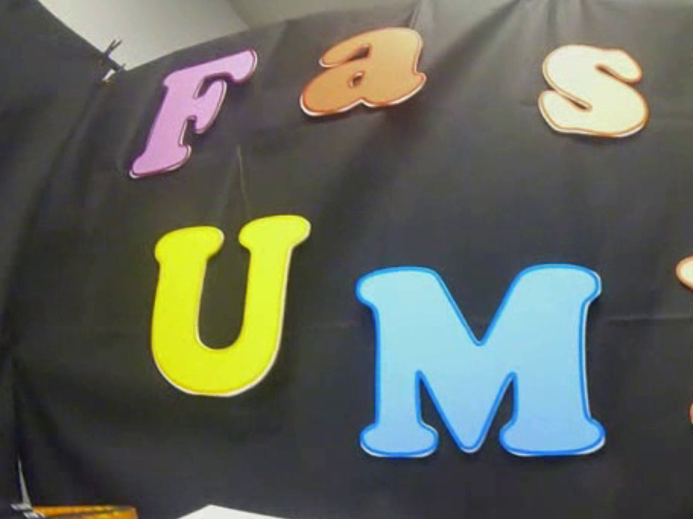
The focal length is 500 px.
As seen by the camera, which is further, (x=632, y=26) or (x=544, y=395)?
(x=632, y=26)

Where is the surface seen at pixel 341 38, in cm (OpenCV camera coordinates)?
(-6.5, -49.3, 89.1)

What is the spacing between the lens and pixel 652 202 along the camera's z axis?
0.605 meters

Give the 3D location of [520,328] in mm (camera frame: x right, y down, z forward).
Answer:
(232, 105, 612)

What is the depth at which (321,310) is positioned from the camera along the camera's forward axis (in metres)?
0.716

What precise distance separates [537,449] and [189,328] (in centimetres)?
58.7

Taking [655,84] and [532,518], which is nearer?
[532,518]

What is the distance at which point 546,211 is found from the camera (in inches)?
25.66

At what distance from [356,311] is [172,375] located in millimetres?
354

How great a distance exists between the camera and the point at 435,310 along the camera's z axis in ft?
2.165

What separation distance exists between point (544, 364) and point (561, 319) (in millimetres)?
75

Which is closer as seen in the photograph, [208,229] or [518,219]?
[518,219]

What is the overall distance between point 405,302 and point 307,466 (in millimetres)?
307

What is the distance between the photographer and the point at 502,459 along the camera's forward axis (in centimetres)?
56.7

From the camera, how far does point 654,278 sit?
572 mm

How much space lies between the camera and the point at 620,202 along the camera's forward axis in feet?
2.036

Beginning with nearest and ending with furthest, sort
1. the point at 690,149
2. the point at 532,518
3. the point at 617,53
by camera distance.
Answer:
the point at 532,518 → the point at 690,149 → the point at 617,53

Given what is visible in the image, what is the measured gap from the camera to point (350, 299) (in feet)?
2.315

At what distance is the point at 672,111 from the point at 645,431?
0.591 m

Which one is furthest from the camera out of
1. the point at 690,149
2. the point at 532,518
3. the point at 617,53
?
the point at 617,53

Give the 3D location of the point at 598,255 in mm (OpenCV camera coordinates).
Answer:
(344, -13, 609)

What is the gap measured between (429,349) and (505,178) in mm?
304

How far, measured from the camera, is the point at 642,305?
1.856 feet
